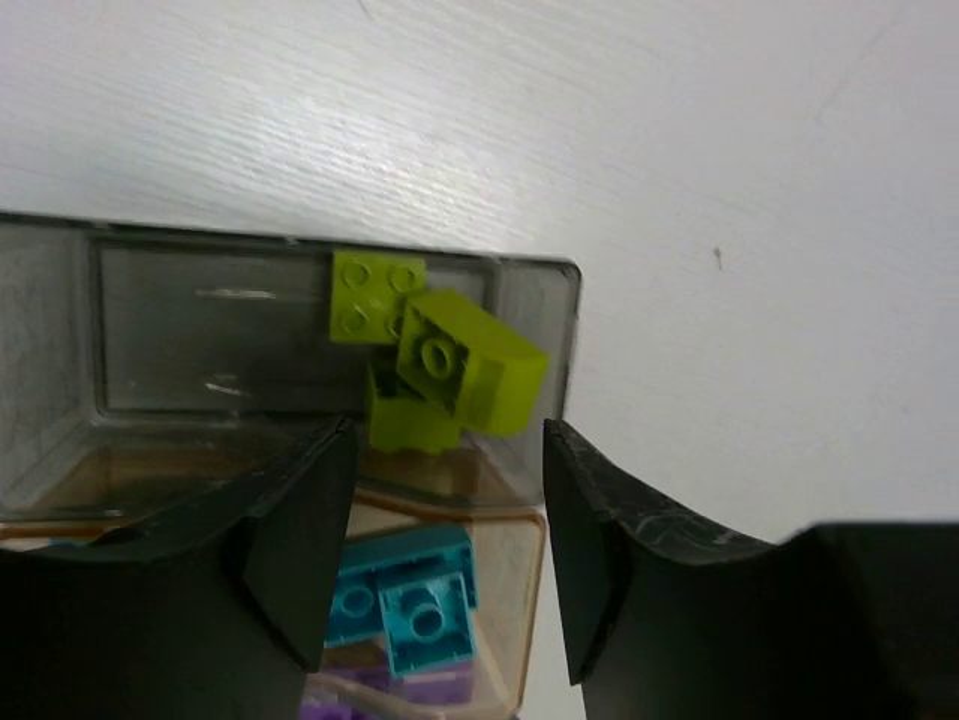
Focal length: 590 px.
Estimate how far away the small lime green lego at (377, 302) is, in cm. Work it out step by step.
Real size ≈ 3.1 cm
Opposite edges: (376, 342), (379, 254)
Size in the image = √((379 − 376)² + (342 − 254)²) = 88 px
Depth = focal length × real size ÷ size in the image = 590 × 3.1 ÷ 88 = 20.8 cm
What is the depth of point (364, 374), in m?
0.232
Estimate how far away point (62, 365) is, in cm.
18.7
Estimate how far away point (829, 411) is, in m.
0.297
